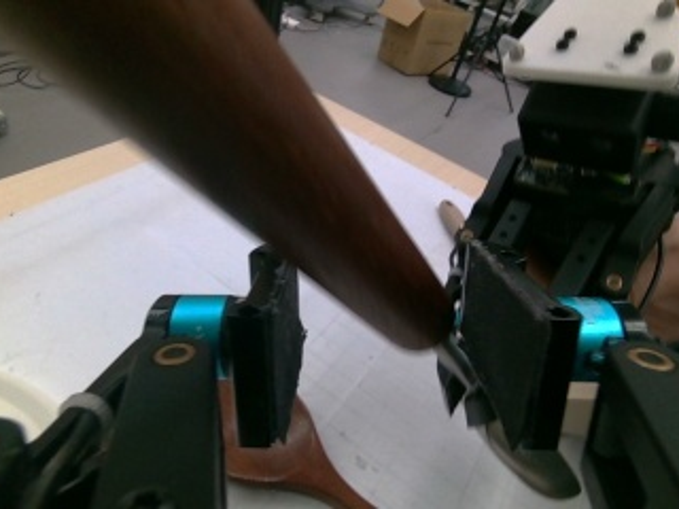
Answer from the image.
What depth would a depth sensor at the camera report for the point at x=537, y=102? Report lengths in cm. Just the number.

17.2

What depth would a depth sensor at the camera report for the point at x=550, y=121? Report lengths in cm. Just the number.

17.0

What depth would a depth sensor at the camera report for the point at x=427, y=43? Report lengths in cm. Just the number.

273.1

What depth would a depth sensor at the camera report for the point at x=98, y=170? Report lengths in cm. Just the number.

45.8

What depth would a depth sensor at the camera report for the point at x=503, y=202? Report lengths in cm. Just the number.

20.6

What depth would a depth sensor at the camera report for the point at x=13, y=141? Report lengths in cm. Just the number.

144.2

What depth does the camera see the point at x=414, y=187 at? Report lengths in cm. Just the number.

57.1

